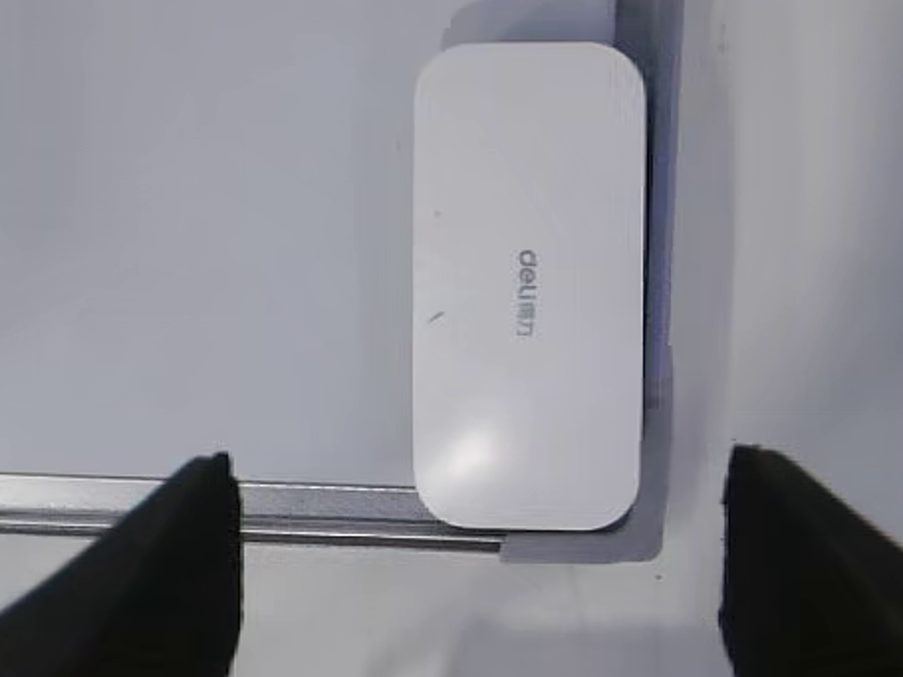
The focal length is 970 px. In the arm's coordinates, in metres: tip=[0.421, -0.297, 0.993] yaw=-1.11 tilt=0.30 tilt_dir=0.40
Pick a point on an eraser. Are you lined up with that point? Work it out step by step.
Eraser: at (530, 286)
Where the gripper would land: (458, 340)
Gap right in the image ≈ 0.019 m
Gap up in the image ≈ 0.014 m
Image right, in the arm's axes = (cos(yaw), sin(yaw)) = (cos(-1.11), sin(-1.11)) = (0.445, -0.896)
Image up, in the arm's axes = (-sin(yaw), cos(yaw)) = (0.896, 0.445)
Move = gap right × image right + gap up × image up = 0.019 × (0.445, -0.896) + 0.014 × (0.896, 0.445) = (0.021, -0.011) m
New position = tip + move = (0.421, -0.297) + (0.021, -0.011) = (0.442, -0.308) m
Distance to move = √(0.021² + (-0.011)²) = 0.024 m
Lined up (within 0.02 m)? 0.024 ≥ 0.02, so no
